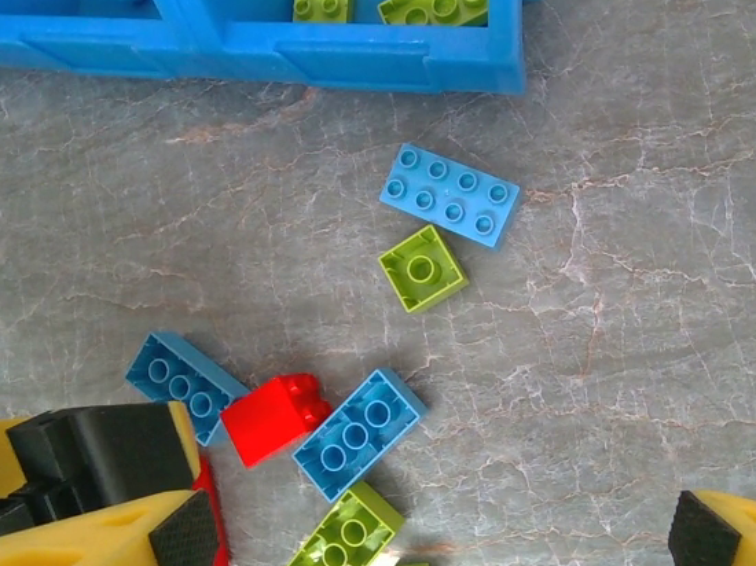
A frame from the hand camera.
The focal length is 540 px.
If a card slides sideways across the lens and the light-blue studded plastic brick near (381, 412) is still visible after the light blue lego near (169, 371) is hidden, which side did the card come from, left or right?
Left

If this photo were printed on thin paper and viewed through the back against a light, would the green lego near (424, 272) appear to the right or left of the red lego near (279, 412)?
Left

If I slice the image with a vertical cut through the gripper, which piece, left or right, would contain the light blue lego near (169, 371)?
Left

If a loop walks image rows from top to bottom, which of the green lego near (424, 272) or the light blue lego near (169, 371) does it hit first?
The green lego

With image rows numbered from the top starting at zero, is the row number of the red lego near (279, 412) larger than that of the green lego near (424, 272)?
Yes

